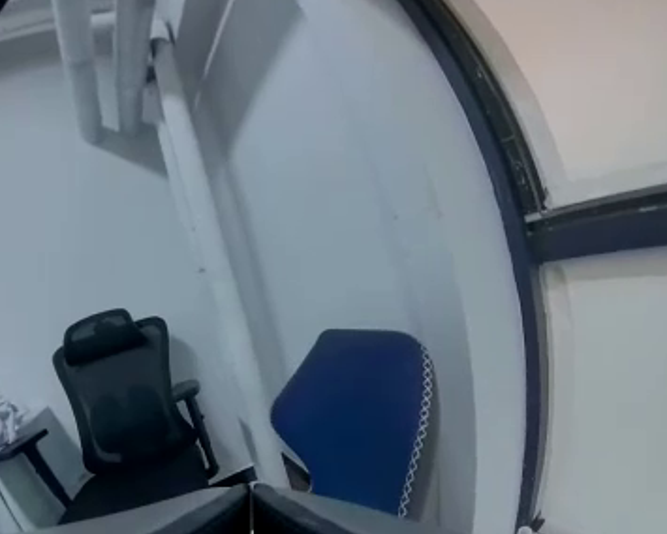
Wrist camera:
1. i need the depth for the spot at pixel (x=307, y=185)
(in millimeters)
735 millimeters
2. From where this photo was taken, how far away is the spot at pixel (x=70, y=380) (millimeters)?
713 millimeters
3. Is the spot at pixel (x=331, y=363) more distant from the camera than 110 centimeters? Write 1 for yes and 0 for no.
0
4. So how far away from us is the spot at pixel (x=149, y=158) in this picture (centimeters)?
121.7 centimeters
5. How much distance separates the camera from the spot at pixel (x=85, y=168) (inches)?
40.4 inches
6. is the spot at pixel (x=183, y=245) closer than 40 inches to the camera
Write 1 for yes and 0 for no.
0
